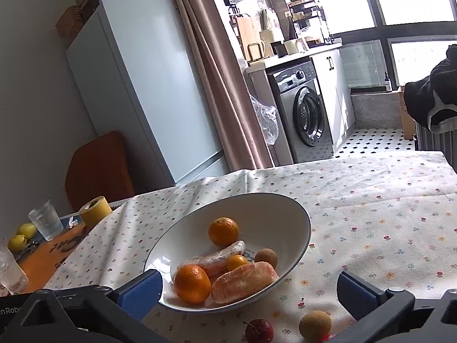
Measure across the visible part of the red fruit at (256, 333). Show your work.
True span ≈ 2.5 cm
Edge pixels: (244, 333), (274, 333)
Span in pixels = 274 − 244 = 30 px
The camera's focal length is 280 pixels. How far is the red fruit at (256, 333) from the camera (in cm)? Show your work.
Depth = focal length × true span ÷ span in pixels = 280 × 2.5 ÷ 30 = 23.3 cm
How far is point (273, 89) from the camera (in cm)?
157.0
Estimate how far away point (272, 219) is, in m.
0.352
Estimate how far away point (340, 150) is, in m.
2.235
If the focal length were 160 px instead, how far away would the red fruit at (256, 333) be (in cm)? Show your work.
Depth = focal length × true span ÷ span in pixels = 160 × 2.5 ÷ 30 = 13.3 cm
